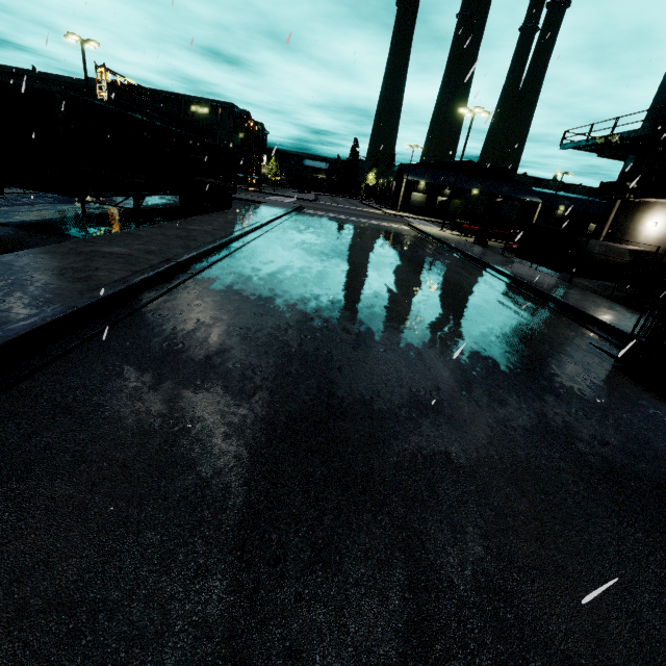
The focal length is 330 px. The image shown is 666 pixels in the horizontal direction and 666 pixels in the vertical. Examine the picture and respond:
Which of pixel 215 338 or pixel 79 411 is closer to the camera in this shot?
pixel 79 411

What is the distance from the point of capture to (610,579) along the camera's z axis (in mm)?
2664

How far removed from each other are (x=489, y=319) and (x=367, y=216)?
32392 millimetres

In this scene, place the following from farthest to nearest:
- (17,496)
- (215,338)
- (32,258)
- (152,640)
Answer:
1. (32,258)
2. (215,338)
3. (17,496)
4. (152,640)

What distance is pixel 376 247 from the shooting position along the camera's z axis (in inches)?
685

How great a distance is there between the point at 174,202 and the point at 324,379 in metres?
23.6

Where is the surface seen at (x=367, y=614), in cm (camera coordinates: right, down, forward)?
(23, 184, 218)

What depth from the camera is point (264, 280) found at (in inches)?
344

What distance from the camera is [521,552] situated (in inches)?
109

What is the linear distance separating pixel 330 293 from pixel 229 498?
20.6 feet

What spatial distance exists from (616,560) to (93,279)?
814 cm

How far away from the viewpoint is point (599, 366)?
22.5 ft

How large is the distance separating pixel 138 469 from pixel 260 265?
7865 millimetres

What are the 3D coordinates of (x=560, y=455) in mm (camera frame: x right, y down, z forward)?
(2734, 1470, 4004)

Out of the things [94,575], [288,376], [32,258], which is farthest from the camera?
[32,258]

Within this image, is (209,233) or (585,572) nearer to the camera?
(585,572)

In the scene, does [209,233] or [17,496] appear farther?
[209,233]

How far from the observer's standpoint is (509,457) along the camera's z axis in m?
3.82

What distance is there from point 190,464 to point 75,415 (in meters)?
1.39

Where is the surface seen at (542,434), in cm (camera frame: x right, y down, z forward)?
(273, 132, 434)

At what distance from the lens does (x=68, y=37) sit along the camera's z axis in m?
26.5

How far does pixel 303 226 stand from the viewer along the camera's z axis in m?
20.7

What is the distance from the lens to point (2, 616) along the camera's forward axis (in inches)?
74.3
